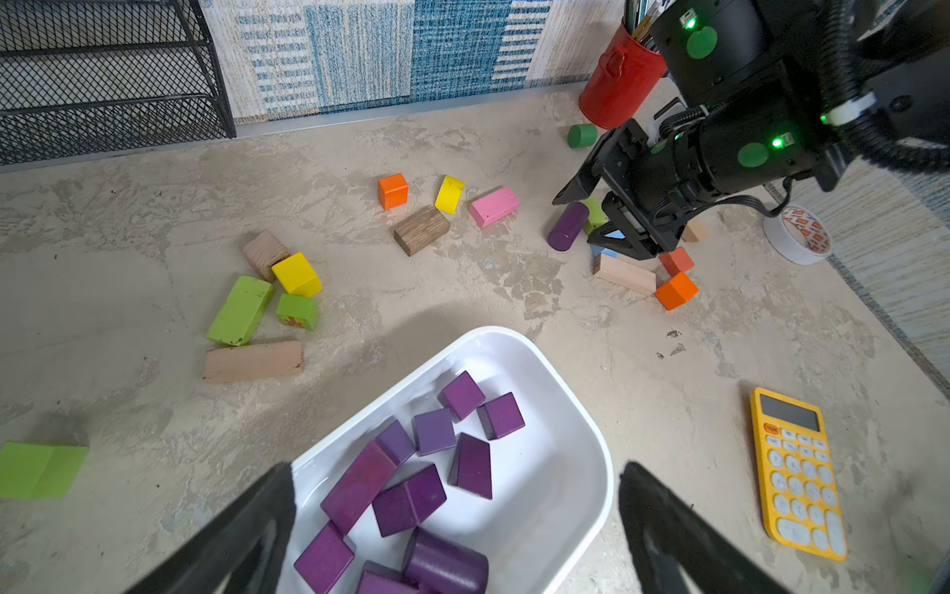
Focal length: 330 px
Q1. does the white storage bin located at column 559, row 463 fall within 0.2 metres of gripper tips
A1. no

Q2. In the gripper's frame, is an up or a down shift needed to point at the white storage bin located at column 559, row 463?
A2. down

